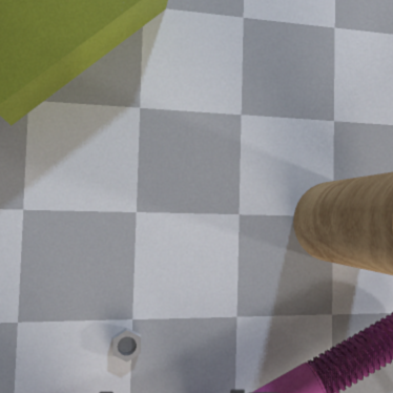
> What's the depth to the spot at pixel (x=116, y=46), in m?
Approx. 0.205 meters.
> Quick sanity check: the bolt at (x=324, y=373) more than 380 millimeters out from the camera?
No.
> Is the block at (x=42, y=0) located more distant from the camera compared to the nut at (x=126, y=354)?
No.
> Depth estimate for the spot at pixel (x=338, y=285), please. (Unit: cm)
Approx. 21.5 centimeters.
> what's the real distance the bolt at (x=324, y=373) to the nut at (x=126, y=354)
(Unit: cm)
Approx. 7.1 centimeters.
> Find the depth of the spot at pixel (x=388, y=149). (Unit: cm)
Approx. 22.0 centimeters.
